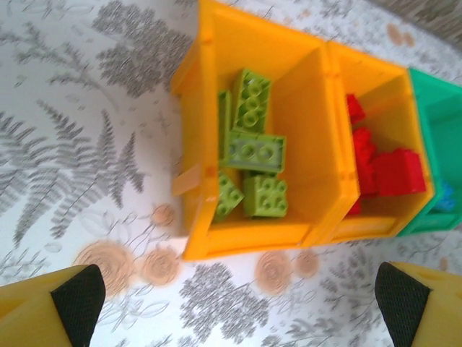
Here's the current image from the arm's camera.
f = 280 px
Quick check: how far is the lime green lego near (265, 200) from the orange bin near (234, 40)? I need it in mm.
131 mm.

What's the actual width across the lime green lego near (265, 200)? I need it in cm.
3.5 cm.

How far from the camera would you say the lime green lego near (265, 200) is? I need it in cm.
22.7 cm.

